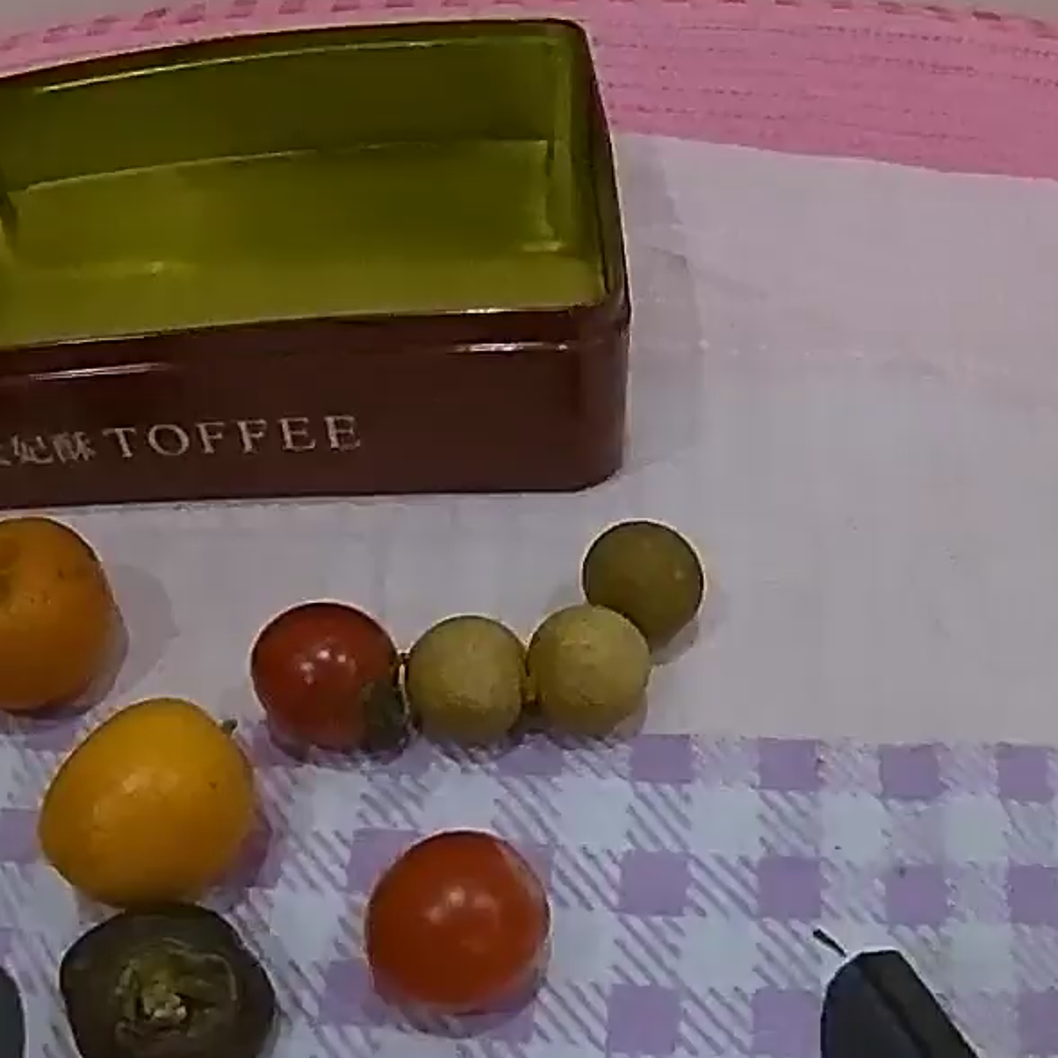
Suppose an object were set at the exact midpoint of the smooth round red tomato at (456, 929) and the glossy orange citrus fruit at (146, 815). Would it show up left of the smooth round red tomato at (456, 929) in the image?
Yes.
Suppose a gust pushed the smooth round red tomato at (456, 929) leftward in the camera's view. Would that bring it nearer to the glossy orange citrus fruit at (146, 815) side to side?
Yes.
